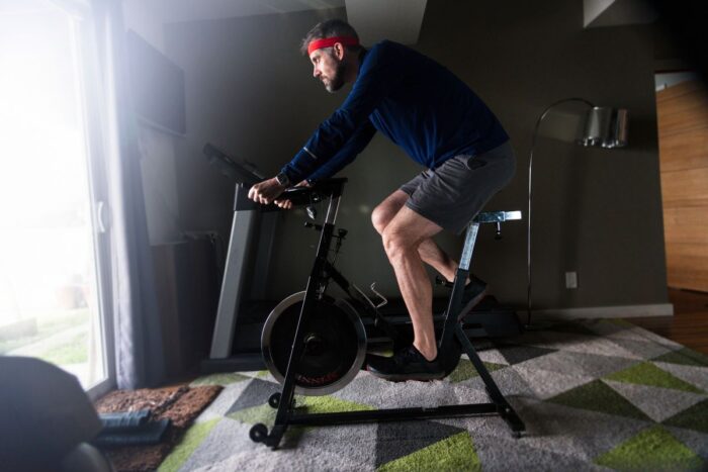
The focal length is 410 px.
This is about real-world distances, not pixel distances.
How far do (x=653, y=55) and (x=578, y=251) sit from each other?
2595 millimetres

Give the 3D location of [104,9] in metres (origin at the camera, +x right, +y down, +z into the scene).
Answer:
(-0.37, -0.34, 0.61)

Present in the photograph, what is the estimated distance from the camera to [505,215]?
143cm

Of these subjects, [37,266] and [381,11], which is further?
[381,11]

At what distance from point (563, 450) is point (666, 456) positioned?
27cm

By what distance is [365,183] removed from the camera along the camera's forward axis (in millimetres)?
2797

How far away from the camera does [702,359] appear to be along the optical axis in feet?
5.90

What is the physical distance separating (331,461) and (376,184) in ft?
6.51

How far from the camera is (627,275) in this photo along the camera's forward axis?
282 centimetres

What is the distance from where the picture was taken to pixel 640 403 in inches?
55.0

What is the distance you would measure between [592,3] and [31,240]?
248 cm

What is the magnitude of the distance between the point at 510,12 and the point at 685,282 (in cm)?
234

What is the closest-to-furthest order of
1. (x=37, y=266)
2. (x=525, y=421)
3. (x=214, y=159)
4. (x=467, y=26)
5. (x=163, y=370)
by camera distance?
(x=37, y=266) → (x=163, y=370) → (x=525, y=421) → (x=214, y=159) → (x=467, y=26)

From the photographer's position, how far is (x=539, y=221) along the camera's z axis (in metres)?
2.82

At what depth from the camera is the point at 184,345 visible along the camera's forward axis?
1982mm

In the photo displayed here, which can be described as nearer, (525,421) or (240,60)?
(525,421)

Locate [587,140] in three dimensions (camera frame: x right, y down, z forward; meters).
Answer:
(1.52, -0.62, 2.69)

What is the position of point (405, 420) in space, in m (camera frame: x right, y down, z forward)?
(0.17, 0.62, 1.38)

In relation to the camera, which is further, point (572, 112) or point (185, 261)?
point (572, 112)

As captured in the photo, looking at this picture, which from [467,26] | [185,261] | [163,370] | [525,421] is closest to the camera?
[163,370]

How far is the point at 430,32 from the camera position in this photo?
2742 millimetres

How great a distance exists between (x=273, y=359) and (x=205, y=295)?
1040mm

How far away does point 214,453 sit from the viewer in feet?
3.10
